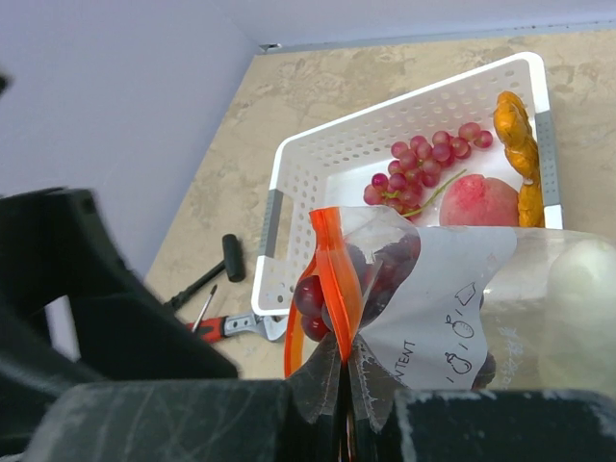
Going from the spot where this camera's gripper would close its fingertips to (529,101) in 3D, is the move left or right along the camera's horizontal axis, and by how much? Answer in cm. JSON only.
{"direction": "right", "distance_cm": 18.0}

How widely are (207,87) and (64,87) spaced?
227mm

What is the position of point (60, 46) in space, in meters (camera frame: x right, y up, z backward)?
(-0.356, 0.266, -0.640)

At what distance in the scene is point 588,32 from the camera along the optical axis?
1.263 feet

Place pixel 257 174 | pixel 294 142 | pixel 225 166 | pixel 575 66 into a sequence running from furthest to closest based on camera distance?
pixel 225 166, pixel 257 174, pixel 294 142, pixel 575 66

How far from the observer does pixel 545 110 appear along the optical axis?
0.994ft

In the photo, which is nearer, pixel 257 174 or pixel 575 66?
pixel 575 66

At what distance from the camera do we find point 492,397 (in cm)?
3.2

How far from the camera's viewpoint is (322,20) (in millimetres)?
640

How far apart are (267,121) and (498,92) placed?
0.41 metres

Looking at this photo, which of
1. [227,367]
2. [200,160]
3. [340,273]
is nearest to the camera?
[340,273]

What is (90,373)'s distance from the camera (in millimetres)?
147

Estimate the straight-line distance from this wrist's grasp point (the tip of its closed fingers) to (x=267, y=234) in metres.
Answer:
0.34

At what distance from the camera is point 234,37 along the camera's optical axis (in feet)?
2.62

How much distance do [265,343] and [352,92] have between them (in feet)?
1.17

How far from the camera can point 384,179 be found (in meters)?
0.44

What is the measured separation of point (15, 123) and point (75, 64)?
0.12 meters

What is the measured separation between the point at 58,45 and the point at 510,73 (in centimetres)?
62.3

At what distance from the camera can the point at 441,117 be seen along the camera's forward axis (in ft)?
1.33

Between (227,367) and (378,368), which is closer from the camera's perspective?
(378,368)

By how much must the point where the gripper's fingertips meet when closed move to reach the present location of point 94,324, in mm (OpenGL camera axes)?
(-112, -6, -60)

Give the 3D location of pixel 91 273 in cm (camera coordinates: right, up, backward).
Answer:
(-9.8, -2.0, -20.1)

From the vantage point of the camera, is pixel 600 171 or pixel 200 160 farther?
pixel 200 160

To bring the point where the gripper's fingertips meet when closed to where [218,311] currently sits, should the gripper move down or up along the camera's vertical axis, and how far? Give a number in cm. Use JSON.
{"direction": "down", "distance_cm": 7.6}

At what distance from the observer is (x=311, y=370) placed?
98 mm

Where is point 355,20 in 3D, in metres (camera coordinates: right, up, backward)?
(0.069, 0.302, -0.597)

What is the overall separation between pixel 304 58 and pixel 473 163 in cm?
39.7
